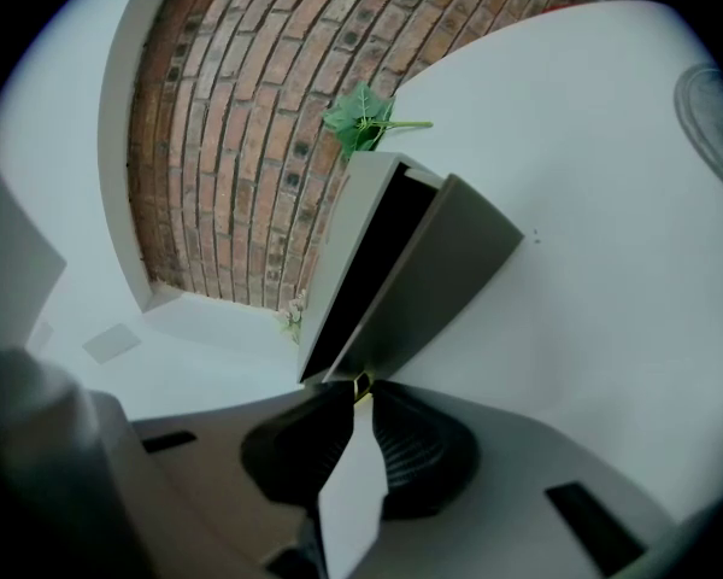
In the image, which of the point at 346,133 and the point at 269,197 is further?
the point at 269,197

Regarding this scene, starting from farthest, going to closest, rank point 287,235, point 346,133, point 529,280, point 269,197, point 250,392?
point 250,392, point 287,235, point 269,197, point 346,133, point 529,280

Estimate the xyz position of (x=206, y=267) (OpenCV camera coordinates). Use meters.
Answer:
(-0.545, -0.079, 0.527)

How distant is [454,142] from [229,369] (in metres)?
0.871

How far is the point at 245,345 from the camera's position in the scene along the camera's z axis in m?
0.567

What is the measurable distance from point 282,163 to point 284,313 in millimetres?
427

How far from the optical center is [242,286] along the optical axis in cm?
60.2

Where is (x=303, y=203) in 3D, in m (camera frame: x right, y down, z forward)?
(-0.156, -0.230, 0.448)

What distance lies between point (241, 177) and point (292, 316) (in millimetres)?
422

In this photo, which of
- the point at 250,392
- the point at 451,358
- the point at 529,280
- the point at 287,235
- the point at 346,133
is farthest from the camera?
the point at 250,392

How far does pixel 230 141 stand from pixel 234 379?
0.776 m

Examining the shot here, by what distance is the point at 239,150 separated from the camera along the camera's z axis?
33.1 cm

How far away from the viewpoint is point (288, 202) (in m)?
0.440

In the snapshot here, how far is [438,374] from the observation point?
8.6 centimetres

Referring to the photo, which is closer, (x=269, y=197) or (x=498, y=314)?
(x=498, y=314)

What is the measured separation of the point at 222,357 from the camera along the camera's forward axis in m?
0.549

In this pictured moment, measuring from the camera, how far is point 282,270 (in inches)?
22.90

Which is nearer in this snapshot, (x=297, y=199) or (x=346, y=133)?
(x=346, y=133)

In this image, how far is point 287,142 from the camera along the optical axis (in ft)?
1.128

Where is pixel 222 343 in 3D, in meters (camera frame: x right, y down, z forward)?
(-0.489, 0.188, 0.535)

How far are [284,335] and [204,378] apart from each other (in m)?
0.372

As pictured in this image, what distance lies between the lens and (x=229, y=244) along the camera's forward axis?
1.608 feet

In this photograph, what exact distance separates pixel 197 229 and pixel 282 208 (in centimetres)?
29.7
